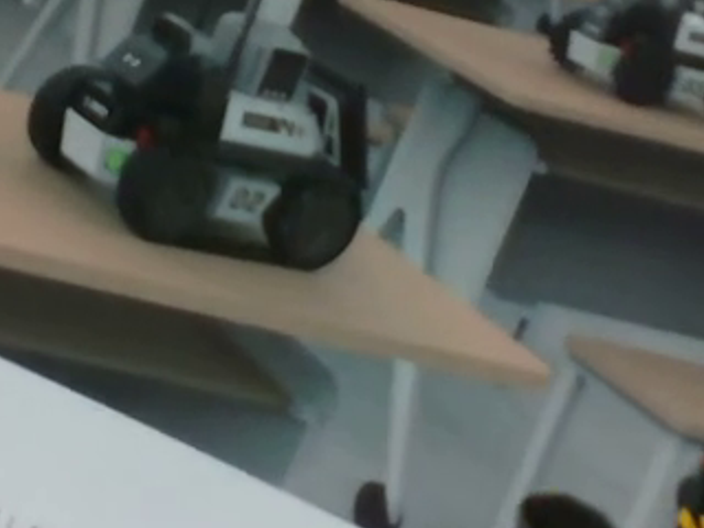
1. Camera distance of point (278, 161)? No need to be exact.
23 cm
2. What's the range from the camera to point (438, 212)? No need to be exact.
22 cm
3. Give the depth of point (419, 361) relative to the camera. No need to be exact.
22 cm
